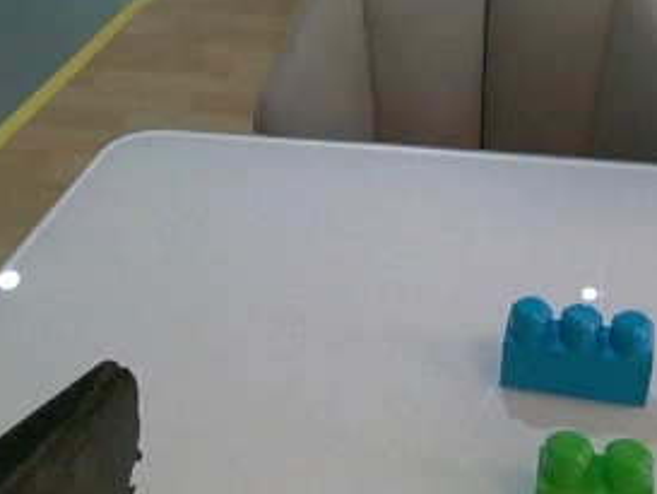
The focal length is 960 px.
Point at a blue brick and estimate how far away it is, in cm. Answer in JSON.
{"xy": [581, 357], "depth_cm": 59.6}
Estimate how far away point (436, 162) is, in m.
0.904
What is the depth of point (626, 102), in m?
0.975
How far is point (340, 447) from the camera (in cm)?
58.1
